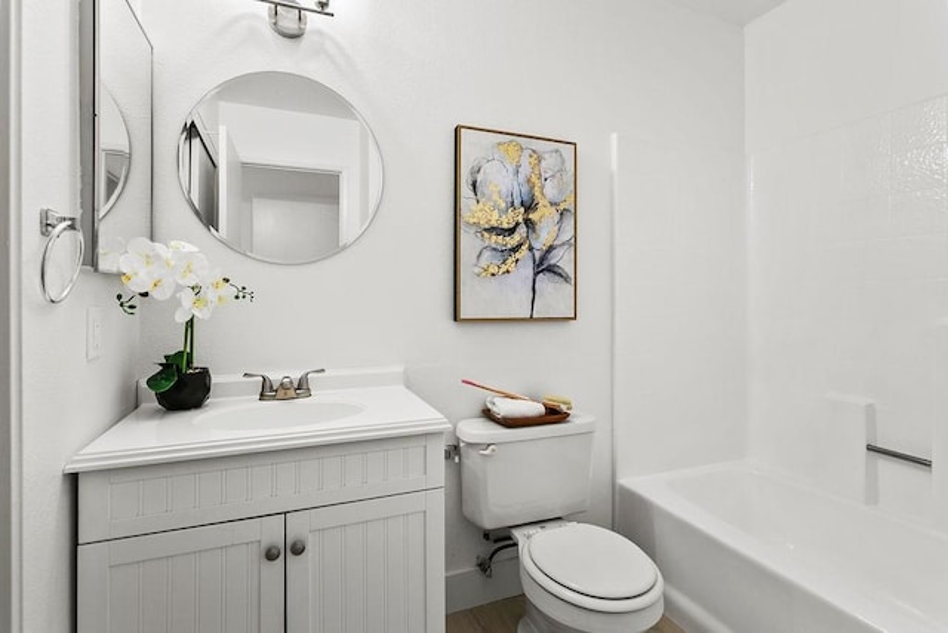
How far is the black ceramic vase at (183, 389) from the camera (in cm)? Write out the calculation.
Opposite edges: (156, 399), (211, 378)
Real span ≈ 16.3 cm
Span in pixels = √((211 − 156)² + (399 − 378)²) = 59 px
Focal length ≈ 500 px
Distance = focal length × real span / span in pixels = 500 × 16.3 / 59 = 138.1 cm
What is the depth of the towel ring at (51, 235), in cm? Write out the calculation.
Opposite edges: (56, 211), (56, 304)
Real span ≈ 16.6 cm
Span in pixels = 304 − 211 = 93 px
Distance = focal length × real span / span in pixels = 500 × 16.6 / 93 = 89.2 cm
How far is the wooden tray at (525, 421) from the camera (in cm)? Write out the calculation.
Opposite edges: (482, 415), (569, 417)
Real span ≈ 30.4 cm
Span in pixels = √((569 − 482)² + (417 − 415)²) = 87 px
Distance = focal length × real span / span in pixels = 500 × 30.4 / 87 = 174.7 cm
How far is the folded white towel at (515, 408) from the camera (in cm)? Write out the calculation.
Opposite edges: (486, 405), (545, 410)
Real span ≈ 20.8 cm
Span in pixels = √((545 − 486)² + (410 − 405)²) = 59 px
Distance = focal length × real span / span in pixels = 500 × 20.8 / 59 = 176.3 cm
